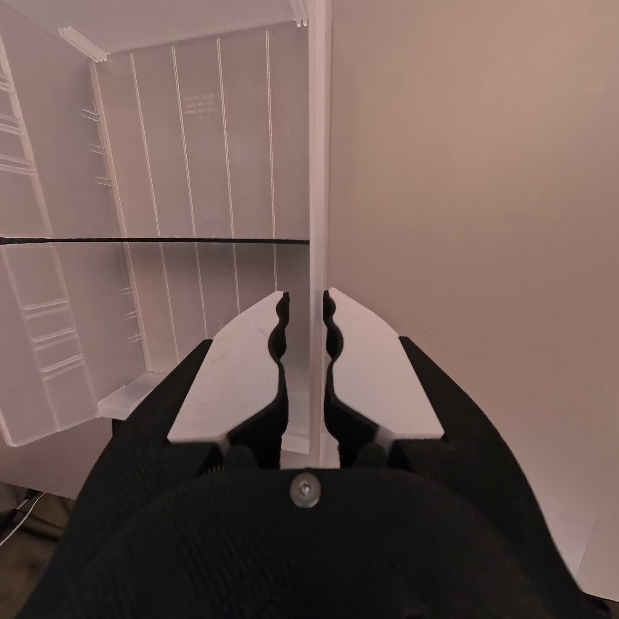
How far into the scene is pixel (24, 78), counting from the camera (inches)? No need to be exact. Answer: 6 in
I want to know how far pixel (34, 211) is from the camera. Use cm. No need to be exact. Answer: 17 cm
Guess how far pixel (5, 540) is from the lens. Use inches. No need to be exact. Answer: 14 in
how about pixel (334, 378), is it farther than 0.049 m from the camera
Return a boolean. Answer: True
